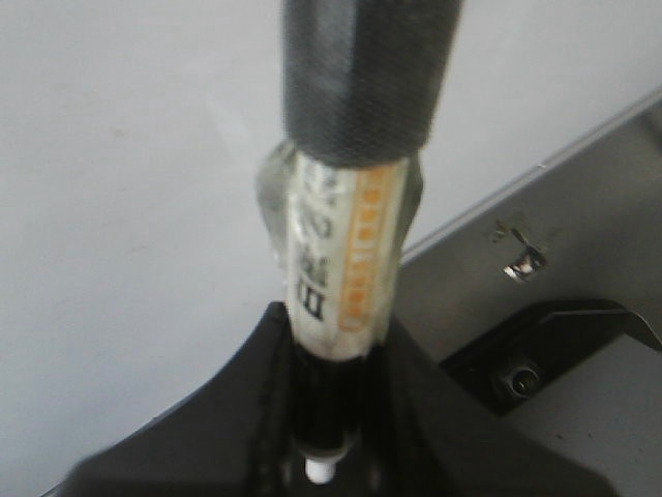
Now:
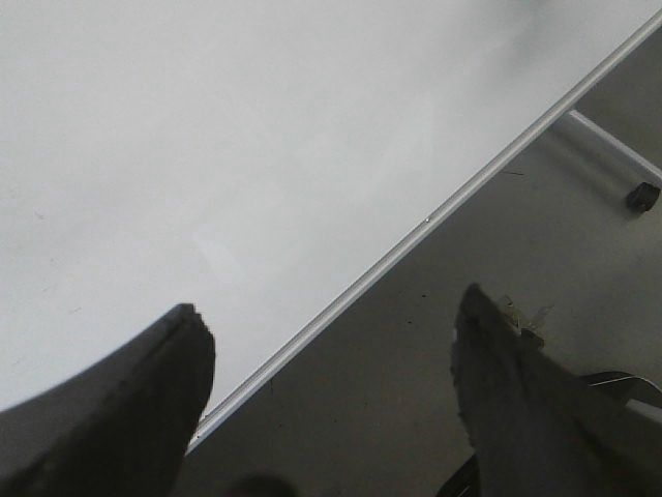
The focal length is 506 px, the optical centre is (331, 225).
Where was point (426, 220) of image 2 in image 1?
[537, 167]
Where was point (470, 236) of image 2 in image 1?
hidden
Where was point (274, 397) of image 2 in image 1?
hidden
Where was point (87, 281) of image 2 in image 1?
[163, 226]
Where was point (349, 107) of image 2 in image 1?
[519, 25]
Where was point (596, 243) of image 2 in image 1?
[624, 171]
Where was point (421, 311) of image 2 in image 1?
hidden
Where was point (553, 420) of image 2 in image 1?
on the gripper
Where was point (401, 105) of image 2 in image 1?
[574, 28]
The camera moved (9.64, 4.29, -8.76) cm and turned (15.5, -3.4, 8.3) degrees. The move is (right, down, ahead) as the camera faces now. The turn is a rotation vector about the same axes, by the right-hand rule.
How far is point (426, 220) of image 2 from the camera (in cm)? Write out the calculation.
Same point in image 1: (537, 167)
Lens distortion: small
Corrected for the turn = (537, 167) rotated by (-15.5, 3.4, -8.3) degrees = (572, 272)
Shift in x = 572 - 426 = 146 px
Pixels from centre = 572 - 331 = 241 px
Depth = (focal length * move right - pixels from centre * move ahead) / shift = (506 * 9.64 - 241 * (-8.76)) / 146 = (4877.84 - (-2111.16)) / 146 = 6989 / 146 = 47.9 cm
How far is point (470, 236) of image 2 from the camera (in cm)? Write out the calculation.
Same point in image 1: hidden, so can't triangulate
Depth: about 120.0 cm
